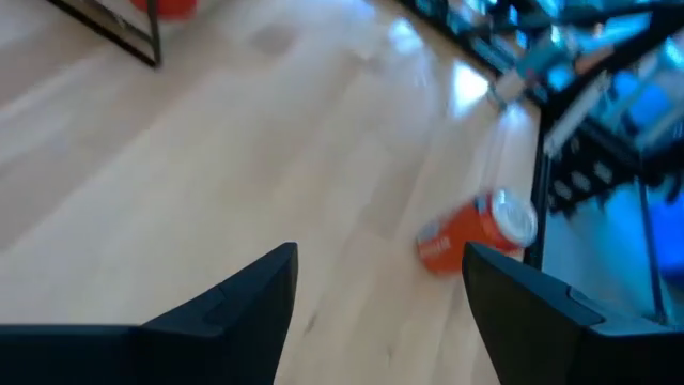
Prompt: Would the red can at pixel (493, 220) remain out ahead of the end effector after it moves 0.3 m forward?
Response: Nope

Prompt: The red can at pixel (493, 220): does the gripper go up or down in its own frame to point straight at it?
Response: Down

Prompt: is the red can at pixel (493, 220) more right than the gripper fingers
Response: Yep

